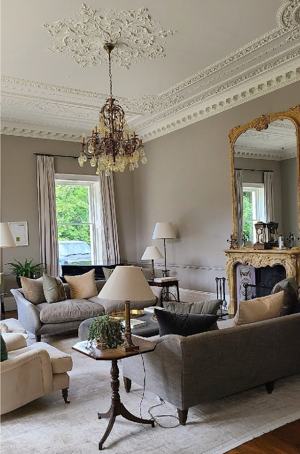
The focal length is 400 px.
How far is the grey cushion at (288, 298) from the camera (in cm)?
388.3
